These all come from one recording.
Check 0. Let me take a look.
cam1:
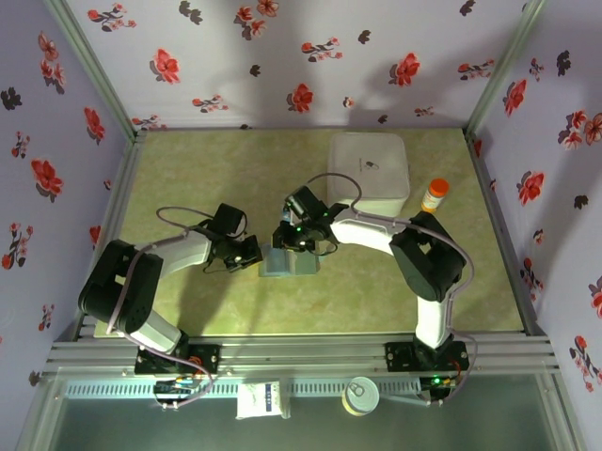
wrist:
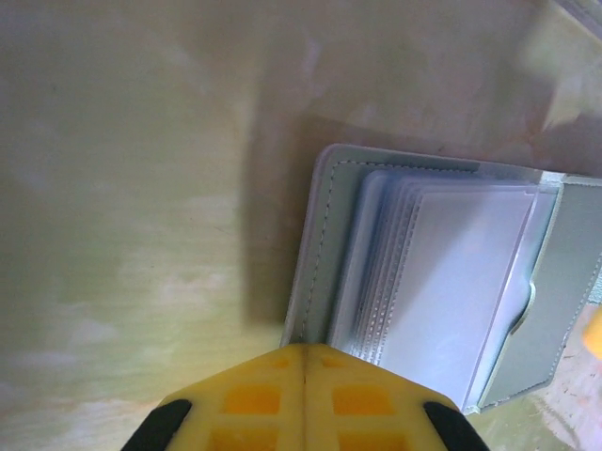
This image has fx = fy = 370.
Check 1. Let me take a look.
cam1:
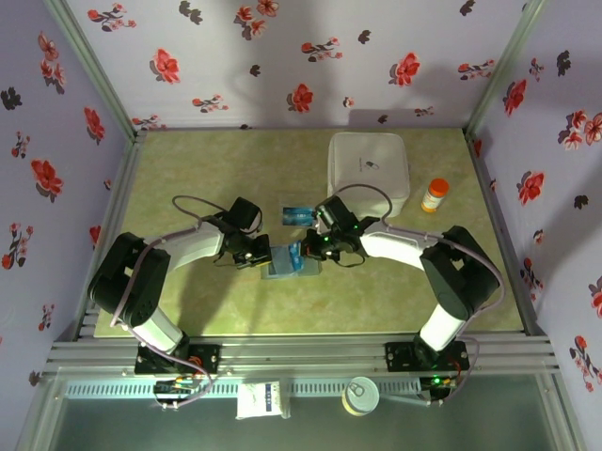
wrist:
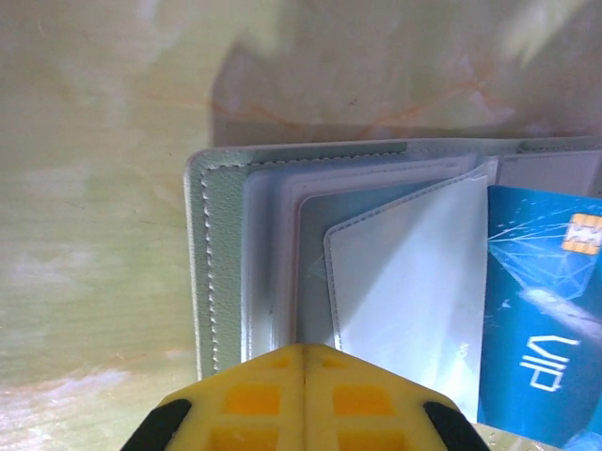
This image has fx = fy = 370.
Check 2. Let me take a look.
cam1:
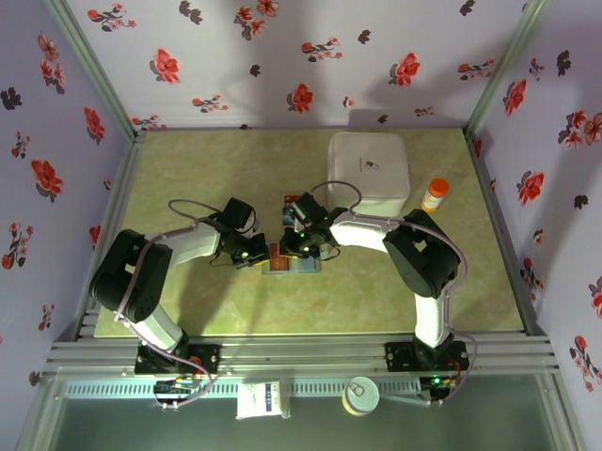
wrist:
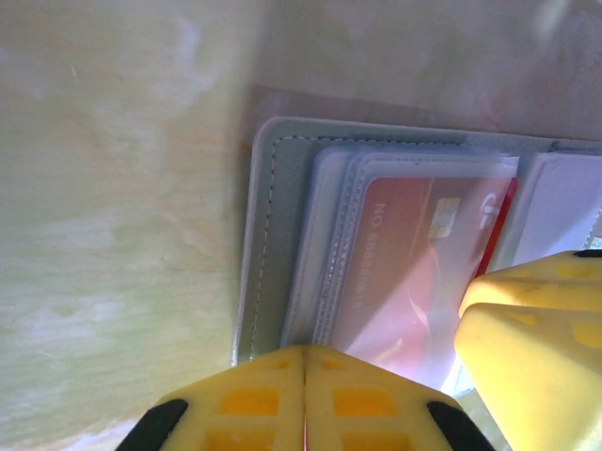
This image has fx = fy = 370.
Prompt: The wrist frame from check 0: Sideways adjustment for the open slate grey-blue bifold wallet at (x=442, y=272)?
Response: 1.4 inches right to line up with the open slate grey-blue bifold wallet at (x=442, y=272).

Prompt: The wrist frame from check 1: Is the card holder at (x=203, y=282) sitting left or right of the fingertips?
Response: From what I can see, left.

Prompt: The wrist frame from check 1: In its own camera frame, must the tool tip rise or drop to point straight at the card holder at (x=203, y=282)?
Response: Should be up.

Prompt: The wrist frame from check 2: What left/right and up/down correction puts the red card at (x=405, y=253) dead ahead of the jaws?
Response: Just 1.0 inches right and 0.8 inches up.

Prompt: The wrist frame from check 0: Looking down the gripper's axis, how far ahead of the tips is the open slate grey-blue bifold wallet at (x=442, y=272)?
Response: 0.5 inches along the approach axis.

